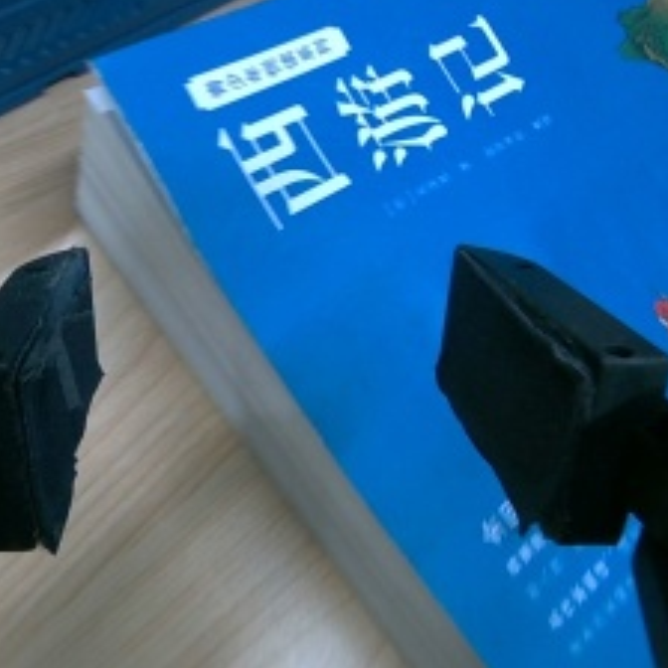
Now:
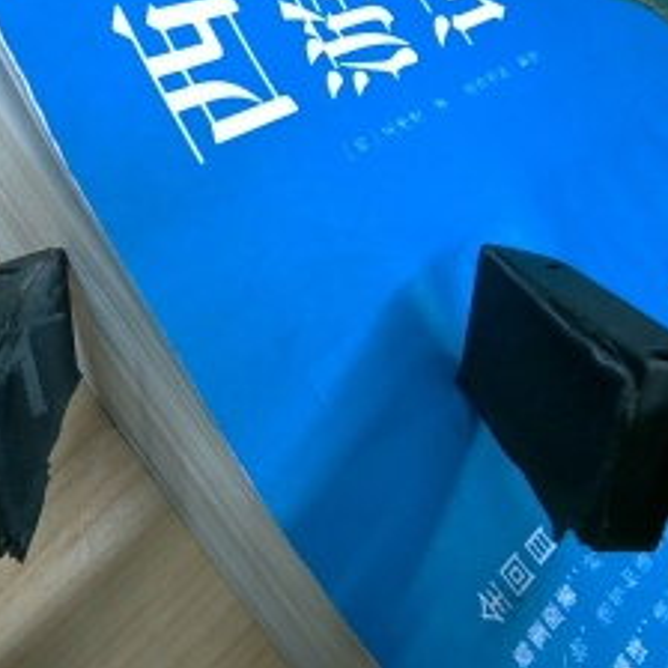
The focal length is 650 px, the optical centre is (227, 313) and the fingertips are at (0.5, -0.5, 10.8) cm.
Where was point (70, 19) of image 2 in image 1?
[191, 143]
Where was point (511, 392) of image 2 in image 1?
[482, 389]
